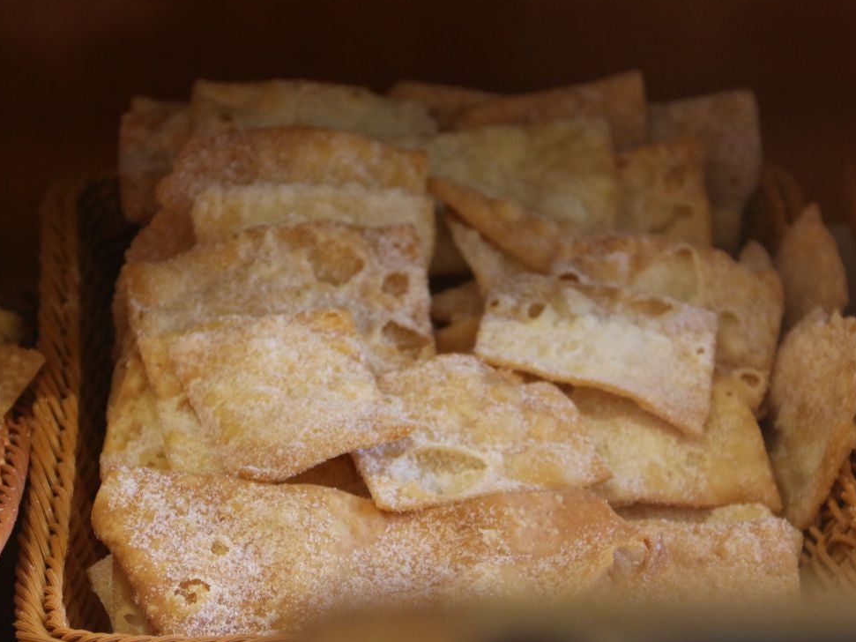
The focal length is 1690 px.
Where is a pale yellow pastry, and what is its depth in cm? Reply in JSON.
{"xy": [475, 436], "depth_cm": 67.3}
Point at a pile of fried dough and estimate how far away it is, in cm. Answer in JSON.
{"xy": [470, 374], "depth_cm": 69.2}
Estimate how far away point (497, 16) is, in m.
0.836
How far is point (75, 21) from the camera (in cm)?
81.1
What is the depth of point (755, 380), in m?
0.735
